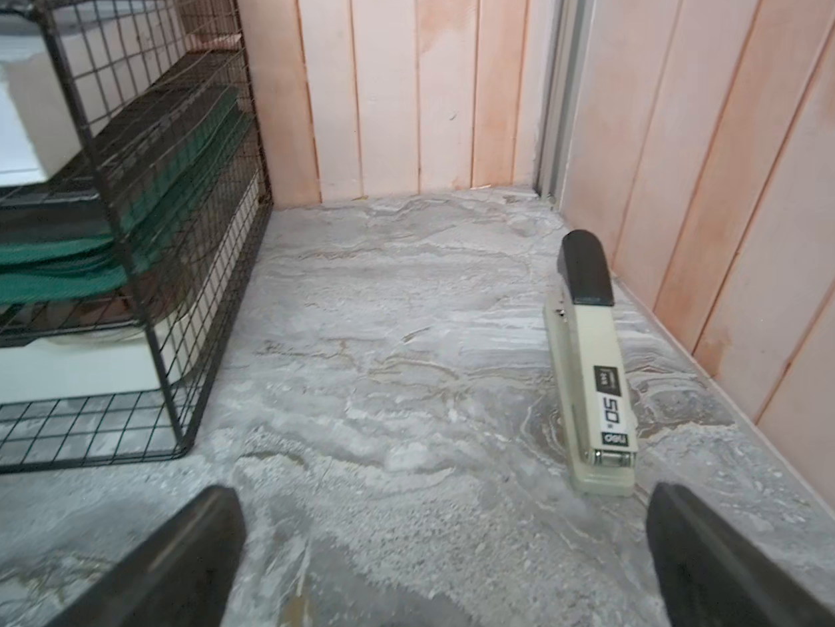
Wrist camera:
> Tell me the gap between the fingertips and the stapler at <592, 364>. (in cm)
17.5 cm.
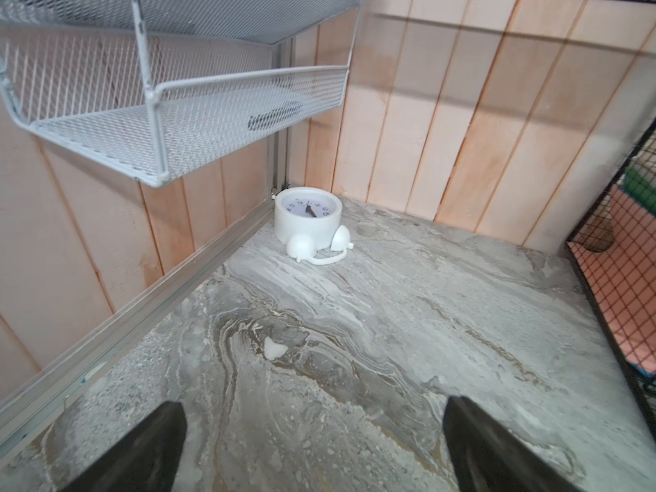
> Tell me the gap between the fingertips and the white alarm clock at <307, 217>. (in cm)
24.6 cm.
